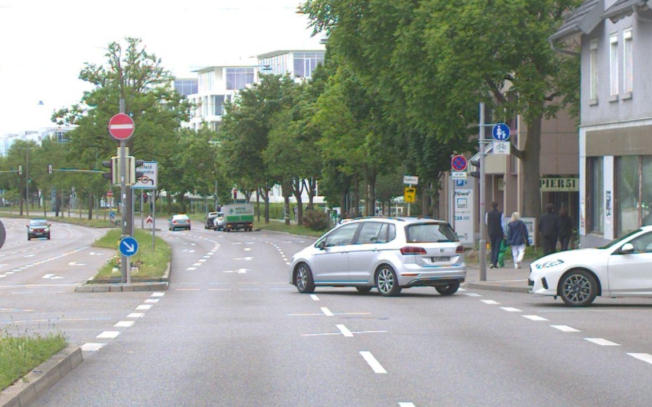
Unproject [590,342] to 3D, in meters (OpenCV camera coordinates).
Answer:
(3.31, 1.73, 24.57)

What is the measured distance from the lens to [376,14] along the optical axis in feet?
206

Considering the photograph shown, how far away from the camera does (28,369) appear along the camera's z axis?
16508mm

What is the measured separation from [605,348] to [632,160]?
89.9ft

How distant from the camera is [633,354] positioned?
22.3 meters

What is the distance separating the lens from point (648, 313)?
32.0 meters

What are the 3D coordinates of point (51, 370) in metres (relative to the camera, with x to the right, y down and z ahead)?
(-2.41, 1.46, 17.12)

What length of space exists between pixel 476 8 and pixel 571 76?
4575 millimetres

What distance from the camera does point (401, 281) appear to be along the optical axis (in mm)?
38800

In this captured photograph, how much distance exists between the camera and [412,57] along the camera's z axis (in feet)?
199

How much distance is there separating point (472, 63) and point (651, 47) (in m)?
10.9

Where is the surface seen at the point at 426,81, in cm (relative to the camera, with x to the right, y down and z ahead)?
(311, -374, 6065)

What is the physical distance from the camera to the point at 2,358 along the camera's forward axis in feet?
56.2

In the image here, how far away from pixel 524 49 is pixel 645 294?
25.1m

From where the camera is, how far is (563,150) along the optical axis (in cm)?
7472

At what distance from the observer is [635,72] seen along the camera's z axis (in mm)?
50315

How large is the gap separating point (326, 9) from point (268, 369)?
147 feet
